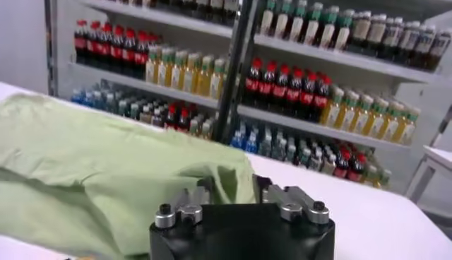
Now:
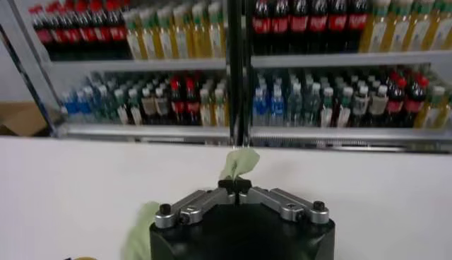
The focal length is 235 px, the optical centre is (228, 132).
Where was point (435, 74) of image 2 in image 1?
[374, 157]
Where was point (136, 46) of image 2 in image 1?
[151, 72]
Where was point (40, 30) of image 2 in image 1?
[79, 37]
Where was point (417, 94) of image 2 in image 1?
[357, 167]
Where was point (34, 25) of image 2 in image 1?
[76, 33]
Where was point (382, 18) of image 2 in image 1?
[337, 104]
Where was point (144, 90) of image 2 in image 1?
[144, 107]
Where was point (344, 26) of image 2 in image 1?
[310, 102]
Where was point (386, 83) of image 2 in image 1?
[337, 154]
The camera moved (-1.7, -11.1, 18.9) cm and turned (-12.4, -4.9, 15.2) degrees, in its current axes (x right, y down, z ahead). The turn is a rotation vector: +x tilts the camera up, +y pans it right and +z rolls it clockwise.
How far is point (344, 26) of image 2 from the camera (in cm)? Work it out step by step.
Match in image 1: (310, 102)
Lens distortion: small
Corrected for the turn = (310, 102) rotated by (12.4, 4.9, -15.2) degrees = (320, 21)
Shift in x = 320 - 344 = -24 px
Pixels from centre = 320 - 228 = 92 px
Depth = (focal length · move right - pixels from centre · move ahead) / shift = (235 · (-1.7) - 92 · 18.9) / (-24) = (-399.5 - 1738.8) / (-24) = -2138.3 / (-24) = 89.1 cm
